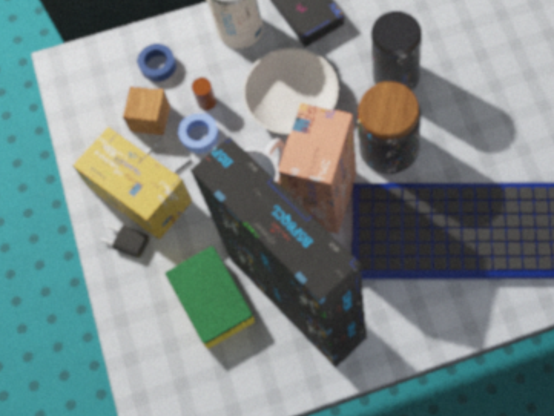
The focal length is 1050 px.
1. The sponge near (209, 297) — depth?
1.32 m
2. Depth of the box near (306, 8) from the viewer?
1.46 m
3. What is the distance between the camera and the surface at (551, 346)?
1.95 m
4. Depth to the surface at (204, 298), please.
1.32 m
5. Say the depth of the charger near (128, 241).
1.37 m
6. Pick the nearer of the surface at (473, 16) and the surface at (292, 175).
The surface at (292, 175)
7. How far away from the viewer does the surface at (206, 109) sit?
1.44 m
